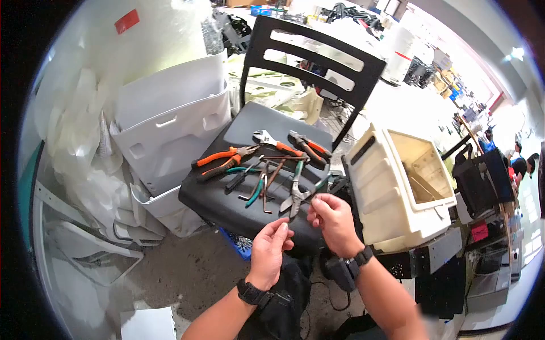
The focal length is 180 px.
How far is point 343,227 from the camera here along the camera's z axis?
11.15 inches

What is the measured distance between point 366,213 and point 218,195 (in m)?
0.43

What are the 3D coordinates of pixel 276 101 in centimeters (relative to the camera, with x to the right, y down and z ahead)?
(-4.2, -39.0, 82.5)

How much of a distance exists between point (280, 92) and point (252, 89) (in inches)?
6.21

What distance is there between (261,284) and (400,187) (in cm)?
38.8

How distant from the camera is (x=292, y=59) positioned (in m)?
1.32

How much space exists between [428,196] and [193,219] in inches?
38.01

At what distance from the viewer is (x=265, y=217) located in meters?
0.42

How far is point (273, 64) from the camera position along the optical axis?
44.5 centimetres

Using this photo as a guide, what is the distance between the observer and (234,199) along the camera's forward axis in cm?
42.9

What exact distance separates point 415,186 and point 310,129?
45.7cm

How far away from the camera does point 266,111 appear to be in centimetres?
57.9

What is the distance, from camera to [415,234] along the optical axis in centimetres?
33.6

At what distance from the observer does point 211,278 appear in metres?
0.70

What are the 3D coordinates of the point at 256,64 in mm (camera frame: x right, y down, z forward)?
(-82, -332, 426)

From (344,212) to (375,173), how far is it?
24.1 cm

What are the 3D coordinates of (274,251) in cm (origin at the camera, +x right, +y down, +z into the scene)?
(-1.8, 12.0, 27.6)

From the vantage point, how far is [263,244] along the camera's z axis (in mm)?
295
